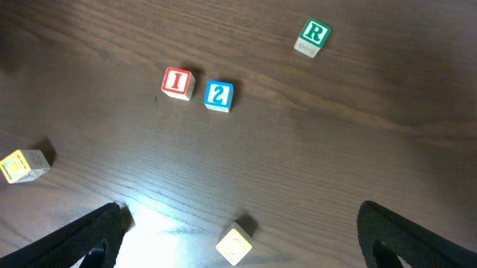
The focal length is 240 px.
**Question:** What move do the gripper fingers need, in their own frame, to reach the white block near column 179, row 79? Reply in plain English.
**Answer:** To get to the white block near column 179, row 79: 6.8 centimeters to the left, 1.0 centimeters up and 21.5 centimeters forward.

